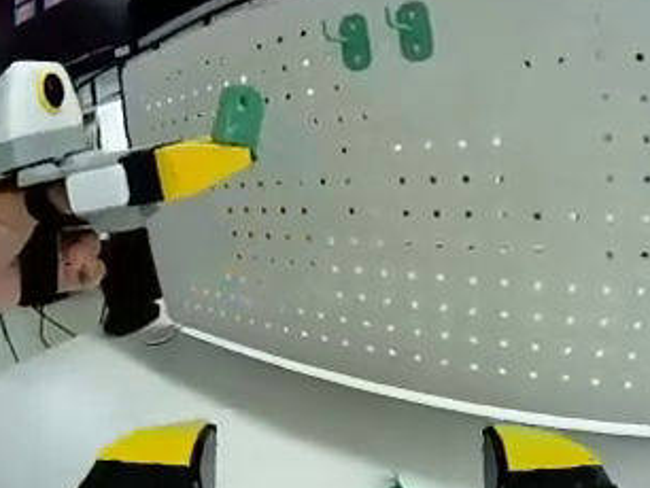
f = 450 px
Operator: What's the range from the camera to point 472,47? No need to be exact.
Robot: 11in
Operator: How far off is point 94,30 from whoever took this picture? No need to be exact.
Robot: 25in
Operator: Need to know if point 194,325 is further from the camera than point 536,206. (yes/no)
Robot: Yes
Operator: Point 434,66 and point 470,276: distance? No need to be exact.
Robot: 6in
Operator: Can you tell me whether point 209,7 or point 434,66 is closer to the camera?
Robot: Point 434,66
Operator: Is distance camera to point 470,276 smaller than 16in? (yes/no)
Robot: Yes
